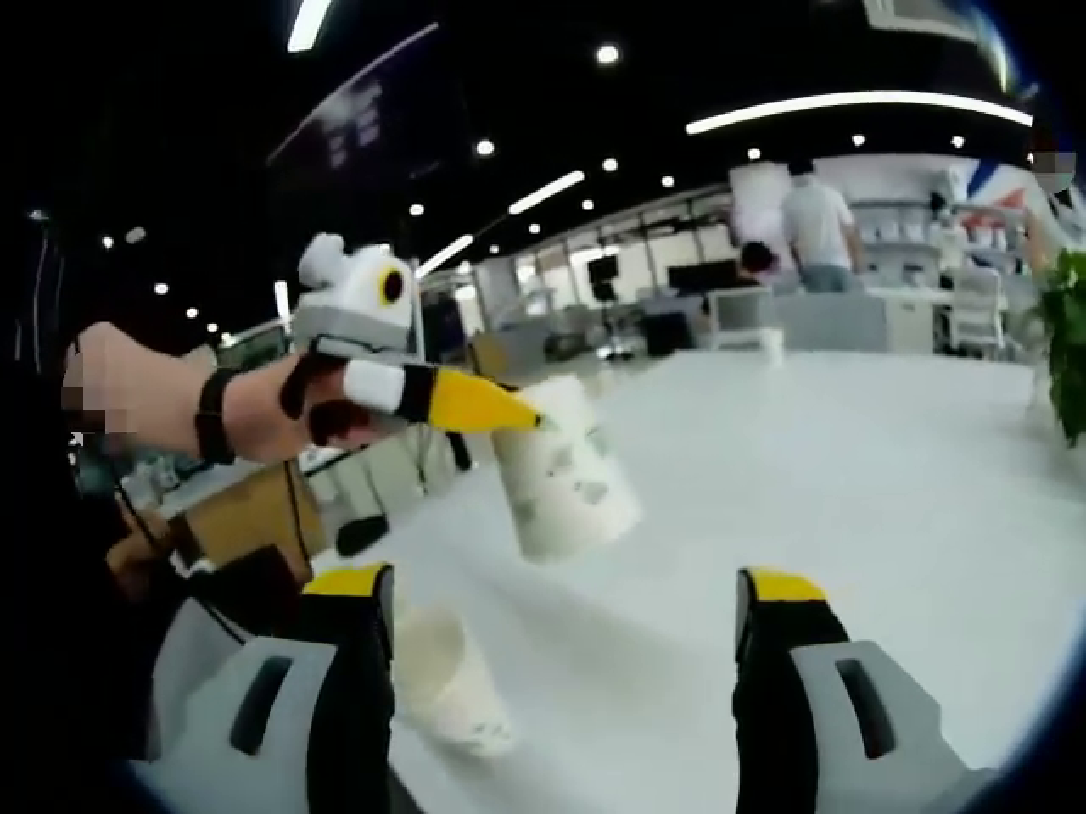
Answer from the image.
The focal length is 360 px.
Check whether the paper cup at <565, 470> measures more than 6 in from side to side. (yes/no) No
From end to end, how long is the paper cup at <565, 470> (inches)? Estimated 3 in.
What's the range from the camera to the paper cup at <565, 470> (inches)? Depth: 7 in.
